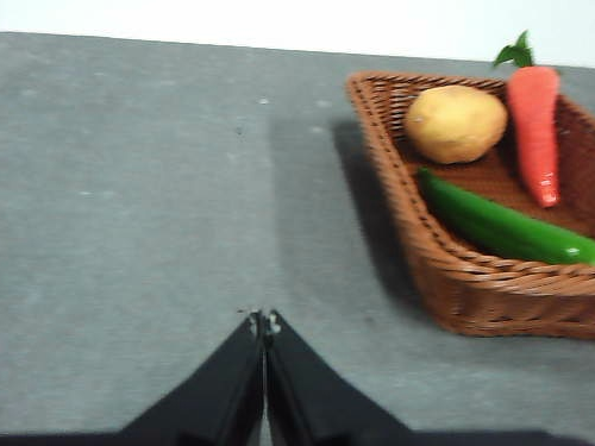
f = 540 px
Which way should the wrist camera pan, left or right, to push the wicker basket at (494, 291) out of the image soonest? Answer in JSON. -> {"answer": "left"}
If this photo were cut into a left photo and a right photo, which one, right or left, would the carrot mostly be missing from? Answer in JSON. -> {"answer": "left"}
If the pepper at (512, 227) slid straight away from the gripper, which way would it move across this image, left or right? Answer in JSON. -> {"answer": "right"}
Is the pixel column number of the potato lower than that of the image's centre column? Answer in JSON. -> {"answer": "no"}
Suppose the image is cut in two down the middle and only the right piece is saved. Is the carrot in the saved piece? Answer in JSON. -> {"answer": "yes"}
